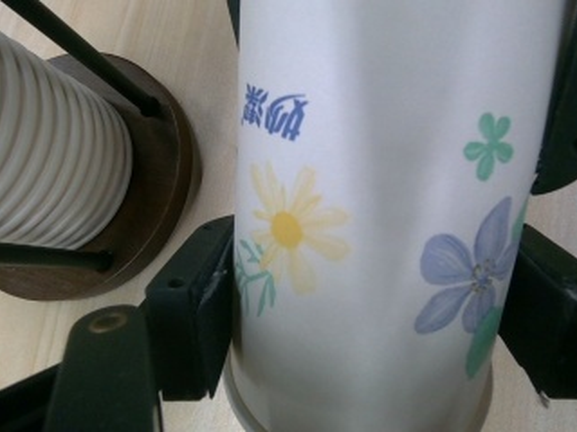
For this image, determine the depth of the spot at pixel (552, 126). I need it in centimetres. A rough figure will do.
I'd estimate 5 cm.

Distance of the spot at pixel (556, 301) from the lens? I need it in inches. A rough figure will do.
Estimated at 2 in.

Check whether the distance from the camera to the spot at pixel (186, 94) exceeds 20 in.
no

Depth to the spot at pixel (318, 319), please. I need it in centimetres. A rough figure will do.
Close to 5 cm.

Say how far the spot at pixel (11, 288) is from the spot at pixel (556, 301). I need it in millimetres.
Around 185 mm, point to point.

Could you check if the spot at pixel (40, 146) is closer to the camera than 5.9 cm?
no

